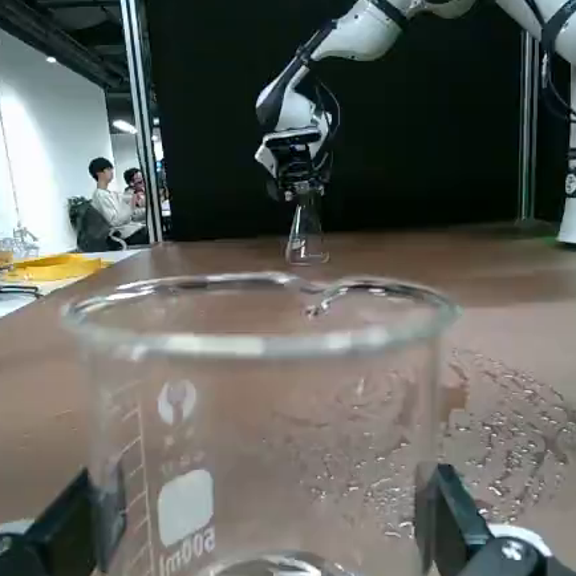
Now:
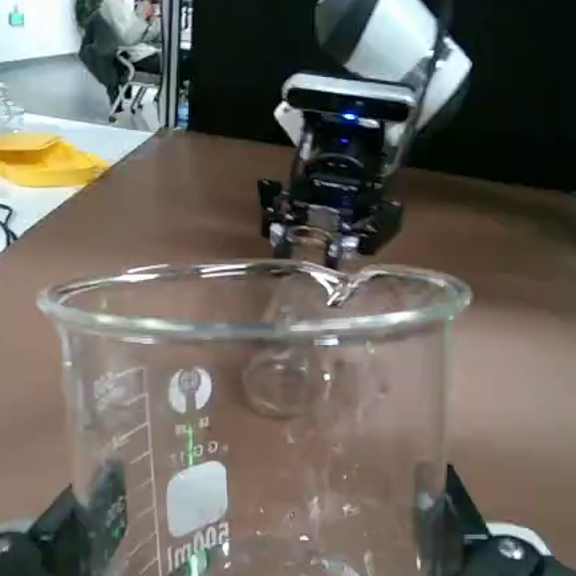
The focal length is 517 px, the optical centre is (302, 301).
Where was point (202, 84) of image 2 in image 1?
[178, 198]
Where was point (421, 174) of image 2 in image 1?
[377, 232]
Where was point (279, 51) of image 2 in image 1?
[236, 163]
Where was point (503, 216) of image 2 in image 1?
[448, 236]
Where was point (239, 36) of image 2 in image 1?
[203, 159]
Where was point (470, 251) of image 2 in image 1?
[417, 252]
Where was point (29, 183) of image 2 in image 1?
[50, 278]
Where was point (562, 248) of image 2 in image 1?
[497, 240]
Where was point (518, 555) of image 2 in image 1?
on the gripper
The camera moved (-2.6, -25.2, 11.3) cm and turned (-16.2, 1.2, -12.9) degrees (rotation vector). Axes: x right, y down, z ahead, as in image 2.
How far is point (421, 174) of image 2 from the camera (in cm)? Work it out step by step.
Same point in image 1: (377, 232)
Lens distortion: small
Without the rotation = (377, 232) rotated by (16.2, -1.2, 12.9) degrees = (403, 94)
Shift in y = 94 − 174 = -80 px
Pixels from centre = 94 − 301 = -207 px
Depth = (focal length × move down − pixels from centre × move ahead) ÷ shift = (517 × (-25.2) − (-207) × 11.3) ÷ (-80) = (-13028.4 − (-2339.1)) ÷ (-80) = -10689.3 ÷ (-80) = 133.6 cm
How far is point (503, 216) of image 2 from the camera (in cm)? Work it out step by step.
Same point in image 1: (448, 236)
Lens distortion: small
Without the rotation = (448, 236) rotated by (16.2, -1.2, 12.9) degrees = (475, 117)
Shift in y = 117 − 216 = -99 px
Pixels from centre = 117 − 301 = -184 px
Depth = (focal length × move down − pixels from centre × move ahead) ÷ shift = (517 × (-25.2) − (-184) × 11.3) ÷ (-99) = (-13028.4 − (-2079.2)) ÷ (-99) = -10949.2 ÷ (-99) = 110.6 cm
